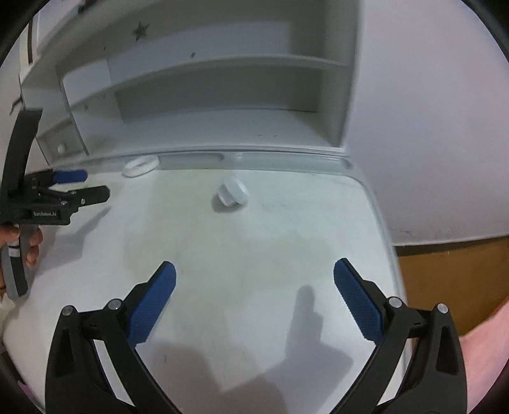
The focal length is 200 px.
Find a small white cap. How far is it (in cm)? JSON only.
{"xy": [232, 193], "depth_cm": 17.8}
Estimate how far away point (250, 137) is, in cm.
26.7
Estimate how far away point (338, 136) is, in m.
0.26
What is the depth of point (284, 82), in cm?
32.6
